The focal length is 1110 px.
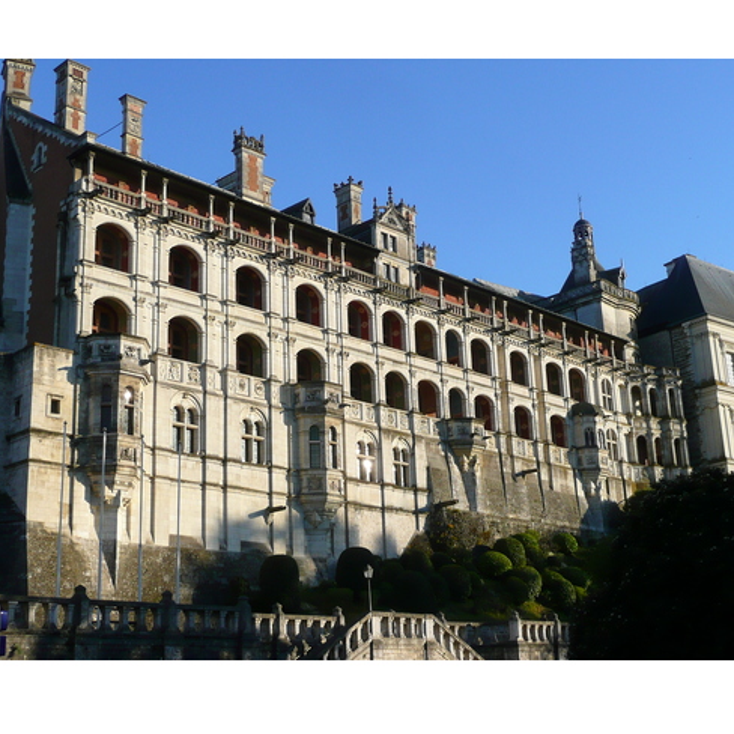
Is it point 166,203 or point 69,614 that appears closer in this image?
point 69,614

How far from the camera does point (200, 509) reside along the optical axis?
40519 millimetres

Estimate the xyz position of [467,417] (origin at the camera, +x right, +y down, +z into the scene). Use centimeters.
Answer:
(468, 236, 5196)

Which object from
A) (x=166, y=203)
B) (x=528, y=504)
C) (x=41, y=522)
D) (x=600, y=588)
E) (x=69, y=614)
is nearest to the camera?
(x=69, y=614)

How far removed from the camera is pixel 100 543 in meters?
35.3

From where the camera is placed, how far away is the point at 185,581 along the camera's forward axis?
38.4 meters

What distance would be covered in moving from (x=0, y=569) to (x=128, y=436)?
19.2 feet

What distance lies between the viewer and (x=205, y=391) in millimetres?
42212

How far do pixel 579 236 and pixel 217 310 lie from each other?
36968 millimetres

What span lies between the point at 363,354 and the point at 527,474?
1179 cm

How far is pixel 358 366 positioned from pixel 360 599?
41.4 feet

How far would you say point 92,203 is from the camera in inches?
1606

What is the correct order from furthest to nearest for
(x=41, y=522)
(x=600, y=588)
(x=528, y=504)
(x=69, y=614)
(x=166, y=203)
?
(x=528, y=504) → (x=166, y=203) → (x=41, y=522) → (x=600, y=588) → (x=69, y=614)

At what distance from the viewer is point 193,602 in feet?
124

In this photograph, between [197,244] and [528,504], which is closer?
[197,244]

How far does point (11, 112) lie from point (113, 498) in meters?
19.8

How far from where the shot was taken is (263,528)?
4220 centimetres

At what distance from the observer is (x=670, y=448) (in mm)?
66593

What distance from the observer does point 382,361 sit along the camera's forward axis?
1977 inches

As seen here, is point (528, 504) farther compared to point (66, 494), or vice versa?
point (528, 504)

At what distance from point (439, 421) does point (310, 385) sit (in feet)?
29.1

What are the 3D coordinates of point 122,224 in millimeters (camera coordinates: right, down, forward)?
(-9112, -5302, 41672)

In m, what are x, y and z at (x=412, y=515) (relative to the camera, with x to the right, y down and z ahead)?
(2.01, 6.48, 48.67)
